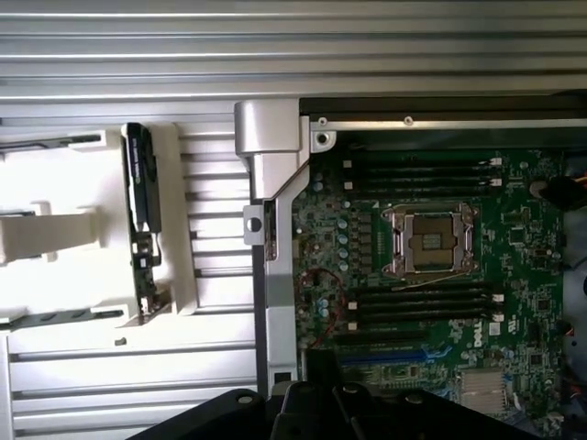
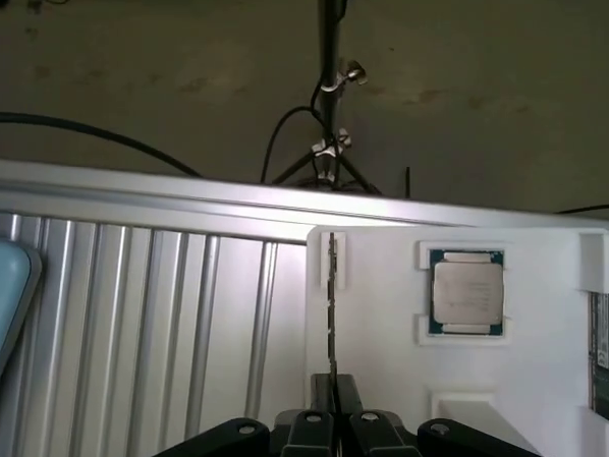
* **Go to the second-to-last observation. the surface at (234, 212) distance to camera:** 37.5 centimetres
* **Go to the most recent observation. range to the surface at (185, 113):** 118.6 centimetres
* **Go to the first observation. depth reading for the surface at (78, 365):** 37.4 centimetres
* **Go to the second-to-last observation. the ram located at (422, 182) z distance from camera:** 36.2 centimetres
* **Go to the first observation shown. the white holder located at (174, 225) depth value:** 36.3 centimetres
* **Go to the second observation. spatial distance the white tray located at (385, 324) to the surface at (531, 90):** 118.0 centimetres
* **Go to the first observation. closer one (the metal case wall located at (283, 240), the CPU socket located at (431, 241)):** The metal case wall
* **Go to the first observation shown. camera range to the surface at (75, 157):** 35.4 centimetres
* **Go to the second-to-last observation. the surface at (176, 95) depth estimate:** 36.7 centimetres
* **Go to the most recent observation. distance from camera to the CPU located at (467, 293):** 24.3 centimetres
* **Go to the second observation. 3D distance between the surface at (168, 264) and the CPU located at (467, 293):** 19.6 centimetres
